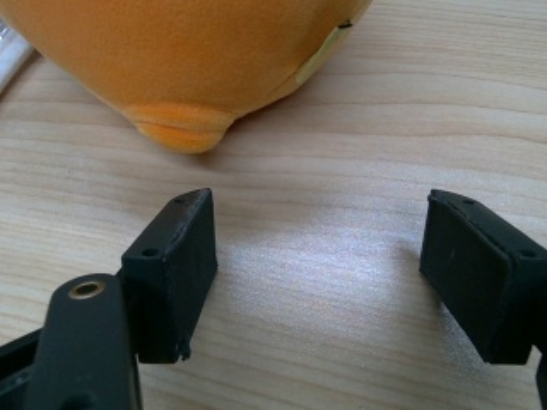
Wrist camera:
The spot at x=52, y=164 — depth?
approximately 0.127 meters
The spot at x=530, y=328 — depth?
approximately 0.065 meters
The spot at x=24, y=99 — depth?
approximately 0.142 meters
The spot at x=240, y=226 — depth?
approximately 0.114 meters
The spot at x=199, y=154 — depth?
approximately 0.127 meters
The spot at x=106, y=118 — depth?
approximately 0.136 meters
